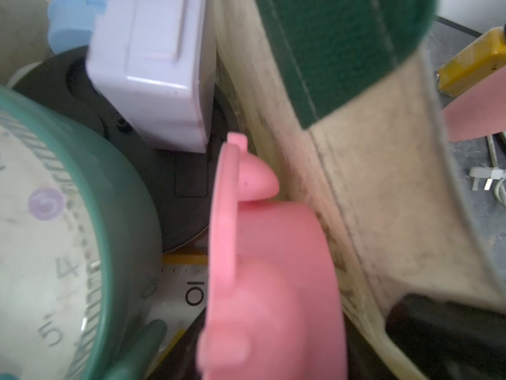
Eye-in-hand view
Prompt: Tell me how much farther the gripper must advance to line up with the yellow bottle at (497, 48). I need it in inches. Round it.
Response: 11 in

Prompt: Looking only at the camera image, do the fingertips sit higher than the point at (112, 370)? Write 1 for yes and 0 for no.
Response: 1

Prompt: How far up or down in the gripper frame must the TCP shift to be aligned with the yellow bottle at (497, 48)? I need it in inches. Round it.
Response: 5 in up

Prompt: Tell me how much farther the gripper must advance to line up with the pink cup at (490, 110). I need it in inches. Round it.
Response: 9 in

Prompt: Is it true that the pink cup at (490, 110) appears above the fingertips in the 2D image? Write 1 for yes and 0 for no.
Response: 1

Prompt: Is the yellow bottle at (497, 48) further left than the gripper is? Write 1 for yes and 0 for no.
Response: 0

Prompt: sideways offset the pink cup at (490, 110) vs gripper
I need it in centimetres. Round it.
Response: 29 cm to the right

